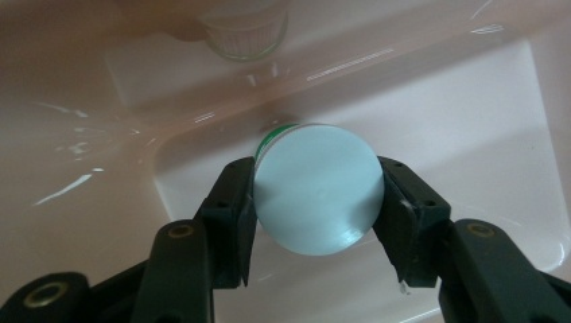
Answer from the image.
**Question:** Depth estimate for the small round bottle @ (317, 195), please.
**Answer:** 8.2 centimeters

**Question:** Depth estimate for the surface at (239, 191), please.
**Answer:** 8.0 centimeters

**Question:** Depth estimate for the surface at (213, 115), please.
**Answer:** 14.4 centimeters

**Question:** Depth estimate for the surface at (97, 43), please.
**Answer:** 13.5 centimeters

**Question:** Depth estimate for the surface at (38, 125), please.
**Answer:** 13.9 centimeters

**Question:** Depth estimate for the surface at (305, 195), please.
**Answer:** 8.2 centimeters

**Question:** What's the distance to the surface at (58, 76) from the camera position?
**Answer:** 13.6 centimeters

